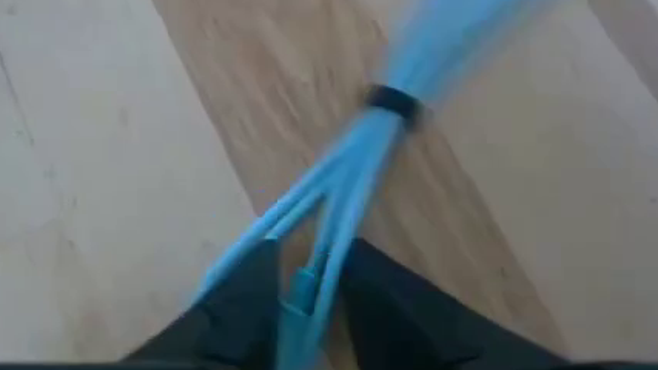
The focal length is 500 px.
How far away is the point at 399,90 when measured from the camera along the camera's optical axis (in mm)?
114

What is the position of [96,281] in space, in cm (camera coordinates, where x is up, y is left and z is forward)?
(-2.3, 5.6, 11.4)

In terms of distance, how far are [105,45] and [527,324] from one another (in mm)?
119

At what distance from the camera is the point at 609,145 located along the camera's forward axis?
0.370 ft

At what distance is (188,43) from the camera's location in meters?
0.122

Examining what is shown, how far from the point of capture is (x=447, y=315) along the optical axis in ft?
0.240

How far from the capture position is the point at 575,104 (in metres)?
0.114

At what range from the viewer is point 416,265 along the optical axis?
0.361 ft

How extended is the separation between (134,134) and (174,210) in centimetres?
2.2

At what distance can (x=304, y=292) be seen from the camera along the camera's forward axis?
0.106 meters

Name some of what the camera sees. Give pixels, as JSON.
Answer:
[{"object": "light-blue USB cable", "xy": [419, 68]}, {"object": "black tie", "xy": [392, 100]}]

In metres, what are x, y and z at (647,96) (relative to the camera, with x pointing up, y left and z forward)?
(0.019, -0.068, 0.115)

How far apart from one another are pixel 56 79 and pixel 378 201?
0.286ft

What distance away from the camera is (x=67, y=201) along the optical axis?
0.383 ft

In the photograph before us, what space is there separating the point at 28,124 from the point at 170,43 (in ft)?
0.138
